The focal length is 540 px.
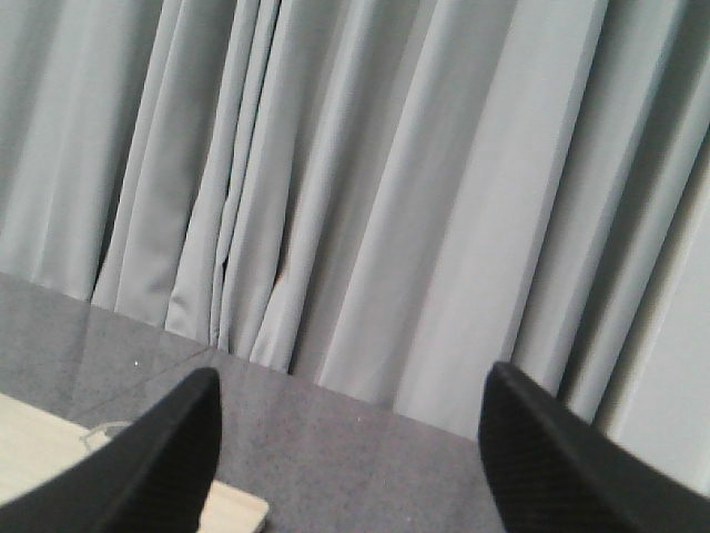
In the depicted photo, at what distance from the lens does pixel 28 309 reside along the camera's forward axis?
2.460ft

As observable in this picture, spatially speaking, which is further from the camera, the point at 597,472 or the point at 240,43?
the point at 240,43

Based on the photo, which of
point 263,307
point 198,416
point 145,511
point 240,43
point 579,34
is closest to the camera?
point 145,511

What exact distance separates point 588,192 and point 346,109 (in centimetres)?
33.7

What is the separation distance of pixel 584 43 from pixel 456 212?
261 mm

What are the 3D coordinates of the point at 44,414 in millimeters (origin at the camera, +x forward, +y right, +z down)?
(484, -278, 141)

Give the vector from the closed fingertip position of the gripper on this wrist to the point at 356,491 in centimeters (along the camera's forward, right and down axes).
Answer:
(42.2, -0.3, 20.2)

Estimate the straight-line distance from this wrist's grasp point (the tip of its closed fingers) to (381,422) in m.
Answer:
0.628

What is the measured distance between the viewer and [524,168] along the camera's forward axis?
2.334 ft

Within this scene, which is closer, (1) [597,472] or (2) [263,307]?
(1) [597,472]

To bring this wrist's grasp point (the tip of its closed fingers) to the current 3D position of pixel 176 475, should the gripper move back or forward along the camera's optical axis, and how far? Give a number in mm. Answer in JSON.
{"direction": "back", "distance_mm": 31}

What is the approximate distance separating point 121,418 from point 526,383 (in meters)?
0.539

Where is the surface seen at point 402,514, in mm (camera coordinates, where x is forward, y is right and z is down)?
(524, 41, 249)

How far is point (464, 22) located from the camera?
2.367ft

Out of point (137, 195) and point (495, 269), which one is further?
point (137, 195)

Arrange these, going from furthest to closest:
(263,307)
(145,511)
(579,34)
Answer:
1. (263,307)
2. (579,34)
3. (145,511)

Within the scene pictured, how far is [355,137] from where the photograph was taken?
766 mm

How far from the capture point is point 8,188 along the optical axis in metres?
0.879

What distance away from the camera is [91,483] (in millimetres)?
72

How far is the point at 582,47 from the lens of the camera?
0.684 meters

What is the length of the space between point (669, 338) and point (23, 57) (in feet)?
3.324

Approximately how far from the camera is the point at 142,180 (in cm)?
79.0

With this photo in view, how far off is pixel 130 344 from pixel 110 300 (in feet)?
0.458

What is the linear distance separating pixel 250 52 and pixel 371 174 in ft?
0.780

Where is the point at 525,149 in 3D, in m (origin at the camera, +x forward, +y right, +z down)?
(0.710, 0.216, -0.137)

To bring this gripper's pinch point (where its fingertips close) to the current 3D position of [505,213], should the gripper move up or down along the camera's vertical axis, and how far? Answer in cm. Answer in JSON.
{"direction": "up", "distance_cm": 8.6}

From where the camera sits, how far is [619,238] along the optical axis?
72.1cm
